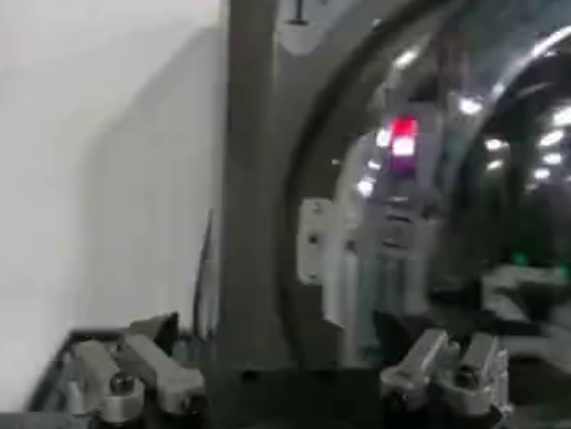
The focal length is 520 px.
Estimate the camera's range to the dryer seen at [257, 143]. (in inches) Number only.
20
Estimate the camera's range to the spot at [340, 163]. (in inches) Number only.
20
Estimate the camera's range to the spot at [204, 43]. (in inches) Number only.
49
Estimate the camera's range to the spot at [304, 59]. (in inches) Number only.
20
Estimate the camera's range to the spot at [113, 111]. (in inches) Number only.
48
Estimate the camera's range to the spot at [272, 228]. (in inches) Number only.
20
